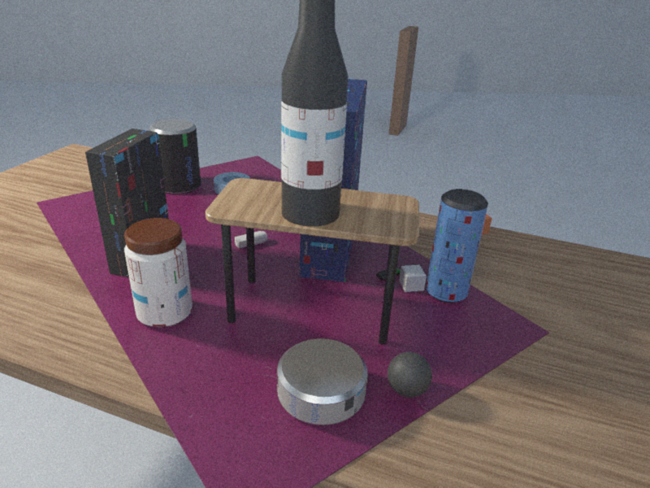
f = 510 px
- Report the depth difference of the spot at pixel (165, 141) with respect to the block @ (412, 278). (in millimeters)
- 177 millimetres.
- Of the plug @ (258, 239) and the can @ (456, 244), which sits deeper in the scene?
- The plug.
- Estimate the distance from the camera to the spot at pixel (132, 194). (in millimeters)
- 615 millimetres.
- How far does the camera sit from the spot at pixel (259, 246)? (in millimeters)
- 736 millimetres.
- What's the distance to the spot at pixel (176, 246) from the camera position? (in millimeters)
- 538 millimetres.
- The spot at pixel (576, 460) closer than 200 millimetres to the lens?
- No.
